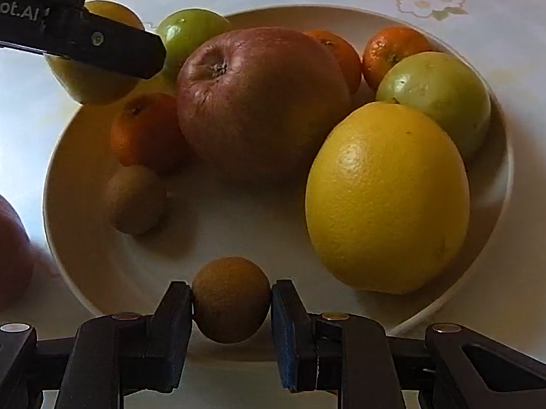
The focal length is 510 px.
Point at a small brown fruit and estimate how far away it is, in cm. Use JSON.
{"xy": [229, 287], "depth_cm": 12.8}
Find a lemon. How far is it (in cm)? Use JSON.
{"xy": [385, 198], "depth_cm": 14.5}
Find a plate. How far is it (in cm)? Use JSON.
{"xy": [115, 271], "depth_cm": 19.7}
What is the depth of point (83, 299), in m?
0.169
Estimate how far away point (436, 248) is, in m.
0.145
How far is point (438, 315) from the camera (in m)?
0.169
